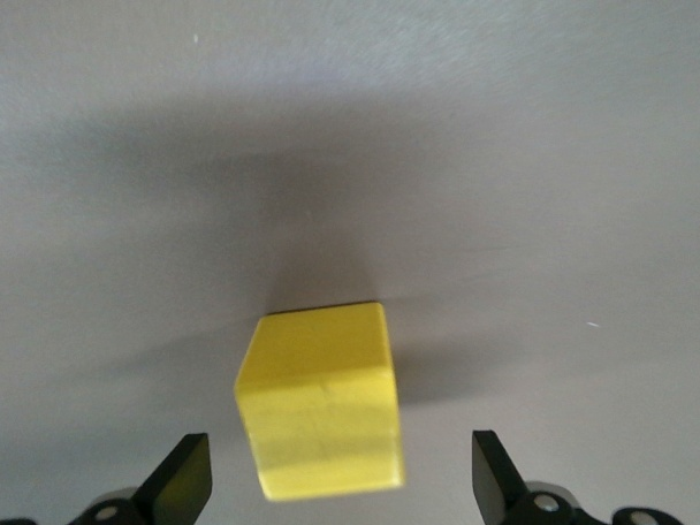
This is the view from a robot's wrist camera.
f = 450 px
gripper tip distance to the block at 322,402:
3.8 centimeters
